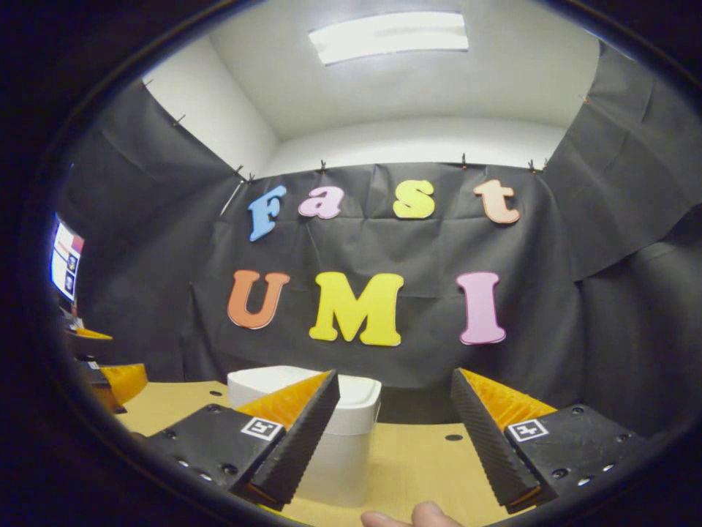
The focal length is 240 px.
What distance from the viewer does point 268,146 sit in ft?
7.888

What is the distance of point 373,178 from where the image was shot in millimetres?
1150

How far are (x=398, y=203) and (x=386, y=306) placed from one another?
54.1 centimetres

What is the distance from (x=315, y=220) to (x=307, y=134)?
92.33 inches

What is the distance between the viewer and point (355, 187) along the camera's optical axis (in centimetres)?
115.7

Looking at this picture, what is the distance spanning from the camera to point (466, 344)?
2.186 ft

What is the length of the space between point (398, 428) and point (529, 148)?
9.257 feet

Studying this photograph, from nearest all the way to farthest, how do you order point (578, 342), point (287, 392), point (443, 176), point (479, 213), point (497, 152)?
1. point (287, 392)
2. point (578, 342)
3. point (479, 213)
4. point (443, 176)
5. point (497, 152)

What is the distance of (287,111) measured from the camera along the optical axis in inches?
89.26

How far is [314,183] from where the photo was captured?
4.128ft

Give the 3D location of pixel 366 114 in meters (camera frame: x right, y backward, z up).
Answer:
(0.073, -2.312, 2.055)

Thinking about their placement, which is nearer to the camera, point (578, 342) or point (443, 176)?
point (578, 342)

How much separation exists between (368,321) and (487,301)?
0.434m

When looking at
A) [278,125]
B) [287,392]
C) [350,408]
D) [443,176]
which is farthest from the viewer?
[278,125]

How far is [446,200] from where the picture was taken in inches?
38.02

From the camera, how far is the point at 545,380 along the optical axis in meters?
0.499

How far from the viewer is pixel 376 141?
215.4 cm

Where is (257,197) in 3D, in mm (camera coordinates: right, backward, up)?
(-612, -1346, 467)

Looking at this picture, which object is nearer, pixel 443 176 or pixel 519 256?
pixel 519 256

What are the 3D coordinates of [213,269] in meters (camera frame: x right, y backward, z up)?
(-0.773, -1.131, -0.030)

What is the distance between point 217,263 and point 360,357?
0.938 meters

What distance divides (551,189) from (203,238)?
72.79 inches

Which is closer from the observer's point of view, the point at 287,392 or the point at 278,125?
the point at 287,392
